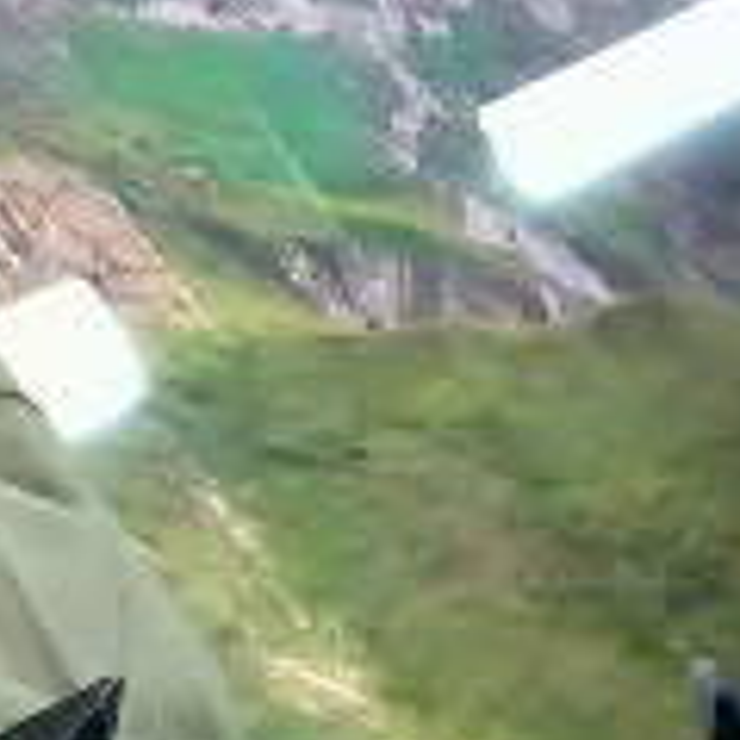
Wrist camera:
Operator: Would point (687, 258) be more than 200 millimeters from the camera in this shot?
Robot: yep
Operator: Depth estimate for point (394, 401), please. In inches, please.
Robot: 16.7 inches
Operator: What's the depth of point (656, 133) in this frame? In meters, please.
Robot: 0.512 meters
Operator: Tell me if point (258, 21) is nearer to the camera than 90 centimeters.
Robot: yep
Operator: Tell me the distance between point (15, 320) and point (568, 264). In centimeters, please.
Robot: 17.4 centimeters
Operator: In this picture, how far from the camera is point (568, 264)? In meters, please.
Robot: 0.471 meters
